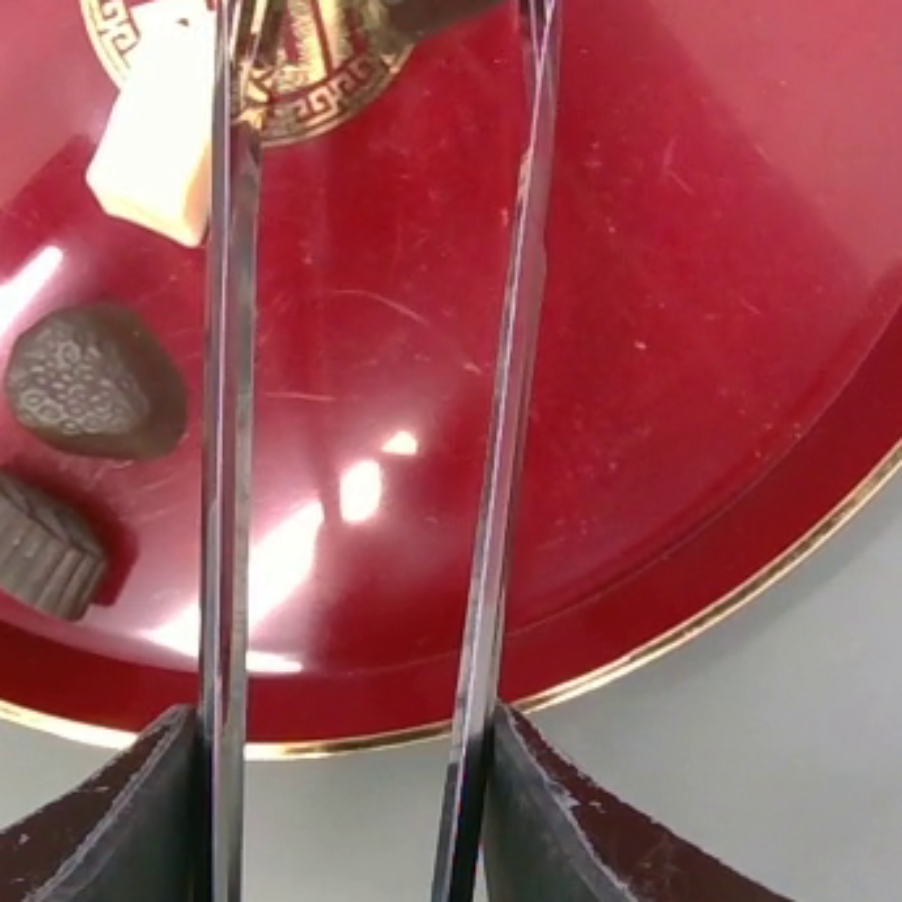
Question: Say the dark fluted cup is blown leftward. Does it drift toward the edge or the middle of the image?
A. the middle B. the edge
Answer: B

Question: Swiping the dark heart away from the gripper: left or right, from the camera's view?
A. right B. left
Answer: B

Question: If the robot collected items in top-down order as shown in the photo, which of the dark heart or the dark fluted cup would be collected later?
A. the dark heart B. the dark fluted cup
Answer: B

